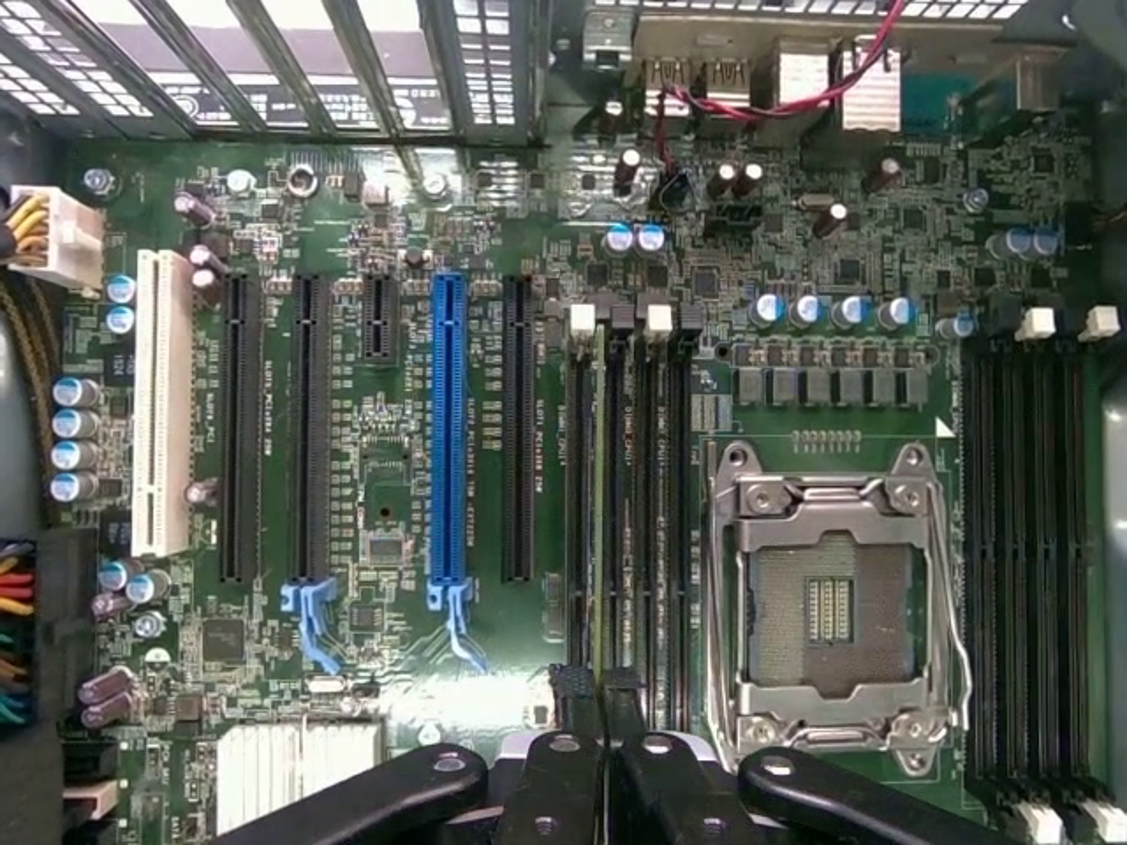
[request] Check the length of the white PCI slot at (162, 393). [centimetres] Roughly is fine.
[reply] approx. 8 cm
